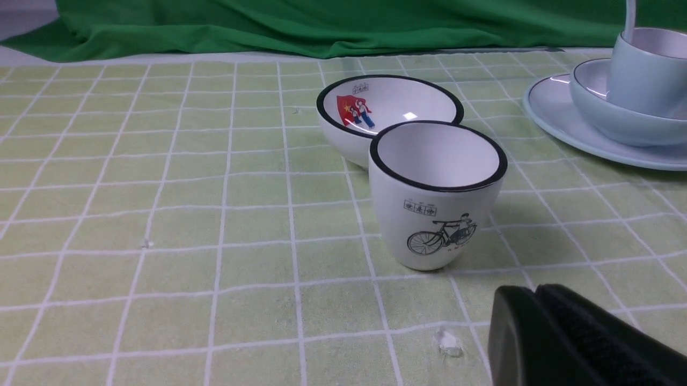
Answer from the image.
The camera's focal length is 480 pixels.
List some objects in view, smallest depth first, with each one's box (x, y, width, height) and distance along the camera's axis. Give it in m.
- white cup: [369, 121, 138, 150]; 0.312 m
- light blue cup: [607, 27, 80, 92]; 0.380 m
- white bowl: [316, 75, 148, 93]; 0.416 m
- light blue bowl: [569, 59, 118, 88]; 0.444 m
- light blue plate: [523, 74, 164, 97]; 0.472 m
- green cloth: [2, 0, 685, 62]; 0.580 m

